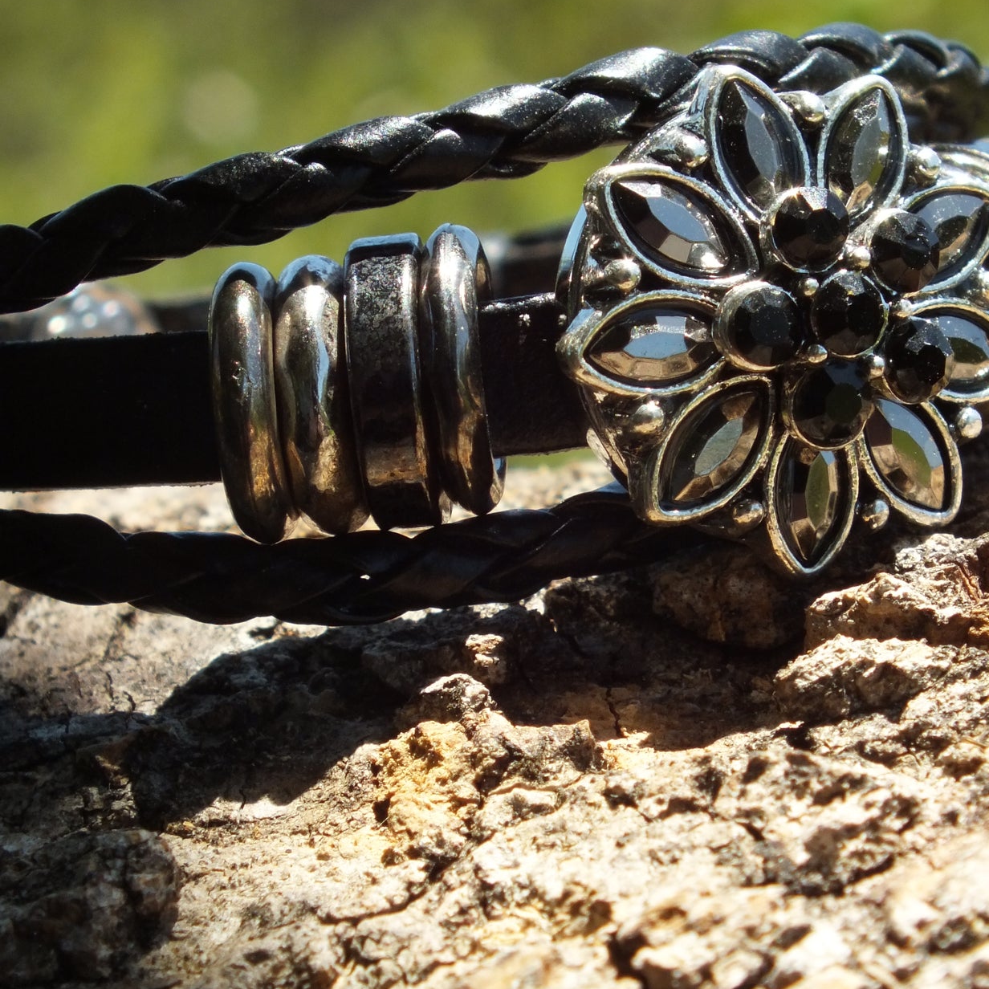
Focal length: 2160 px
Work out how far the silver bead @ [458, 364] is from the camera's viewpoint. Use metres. Around 0.102 m.
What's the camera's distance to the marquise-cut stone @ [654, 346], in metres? Somewhere near 0.101 m.
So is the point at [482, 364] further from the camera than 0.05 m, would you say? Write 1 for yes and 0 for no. 1
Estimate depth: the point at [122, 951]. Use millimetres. That's 92 mm.
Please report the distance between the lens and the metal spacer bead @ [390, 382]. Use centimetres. Around 10.2 cm.
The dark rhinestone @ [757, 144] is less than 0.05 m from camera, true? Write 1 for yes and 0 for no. 0
